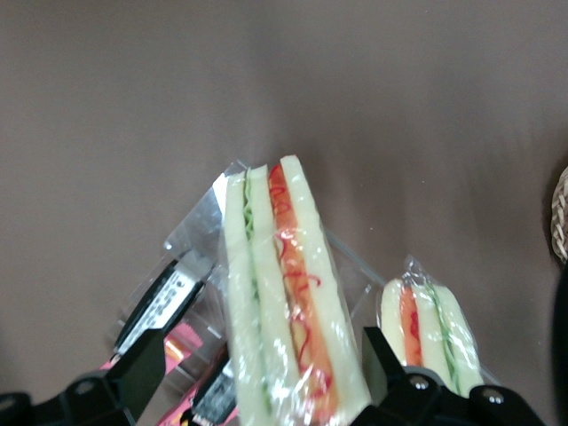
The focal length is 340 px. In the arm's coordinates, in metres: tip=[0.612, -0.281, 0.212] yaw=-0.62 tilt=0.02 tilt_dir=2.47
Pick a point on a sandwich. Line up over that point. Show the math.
Sandwich: at (287, 306)
Going straight down, the gripper lands at: (266, 330)
Gap right in the picture: about 0.011 m
Gap up in the picture: about 0.013 m
Picture right, in the arm's axes = (cos(yaw), sin(yaw)) = (cos(-0.62), sin(-0.62)) = (0.814, -0.581)
Picture up, in the arm's axes = (-sin(yaw), cos(yaw)) = (0.581, 0.814)
Move = gap right * picture right + gap up * picture up = 0.011 * (0.814, -0.581) + 0.013 * (0.581, 0.814) = (0.017, 0.004) m
Target = tip + move = (0.612, -0.281) + (0.017, 0.004) = (0.629, -0.277) m
Length of the move = sqrt(0.017^2 + 0.004^2) = 0.017 m
Lined up already (within 0.02 m)? 0.017 < 0.02, so yes
